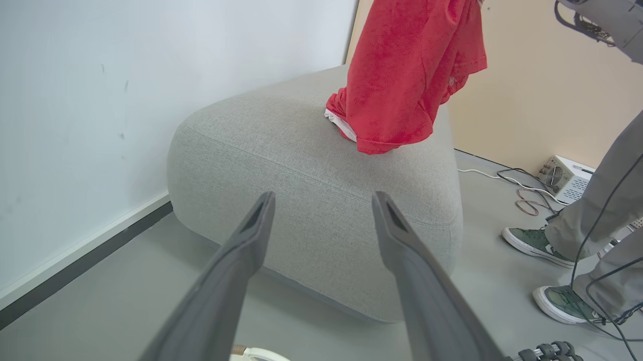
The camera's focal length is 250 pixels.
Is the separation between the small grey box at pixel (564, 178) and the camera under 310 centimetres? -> yes
